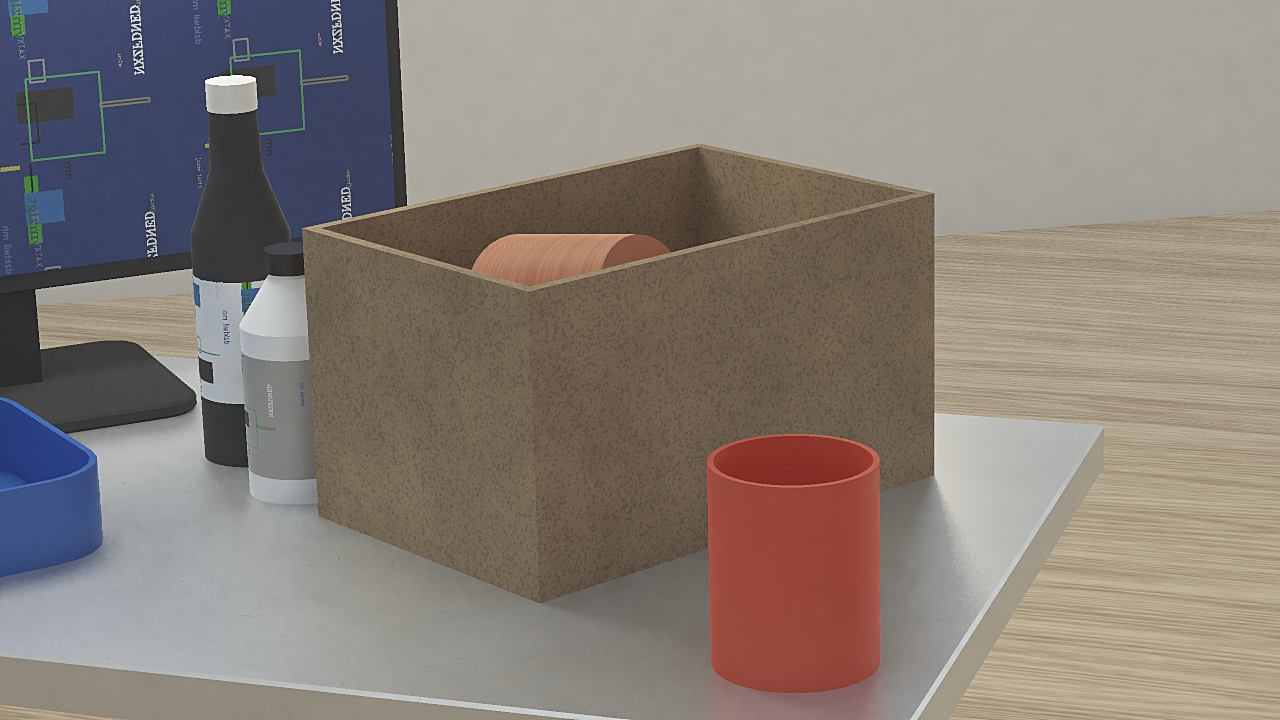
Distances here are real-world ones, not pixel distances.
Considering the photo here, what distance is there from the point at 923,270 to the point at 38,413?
576mm

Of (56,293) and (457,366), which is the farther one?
(56,293)

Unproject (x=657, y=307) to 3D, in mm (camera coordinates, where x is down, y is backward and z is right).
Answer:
(-28, -1640, 9)

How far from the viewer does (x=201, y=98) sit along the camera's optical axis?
2003 mm

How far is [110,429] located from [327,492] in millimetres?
243

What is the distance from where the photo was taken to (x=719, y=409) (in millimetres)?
1685

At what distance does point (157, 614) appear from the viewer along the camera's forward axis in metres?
1.624

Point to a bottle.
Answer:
[230, 258]

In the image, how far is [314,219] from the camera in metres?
2.057

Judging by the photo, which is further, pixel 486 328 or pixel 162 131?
pixel 162 131

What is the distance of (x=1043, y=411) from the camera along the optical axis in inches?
157.39

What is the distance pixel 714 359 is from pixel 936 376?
251.3 cm

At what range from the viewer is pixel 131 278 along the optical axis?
466.4 centimetres

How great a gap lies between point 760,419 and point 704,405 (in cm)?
4.5

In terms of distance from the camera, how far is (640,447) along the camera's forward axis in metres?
1.651

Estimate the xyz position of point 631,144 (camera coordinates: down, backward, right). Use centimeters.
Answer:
(-33.3, -476.9, -1.3)

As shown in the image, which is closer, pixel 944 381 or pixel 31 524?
pixel 31 524

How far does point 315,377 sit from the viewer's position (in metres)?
1.744
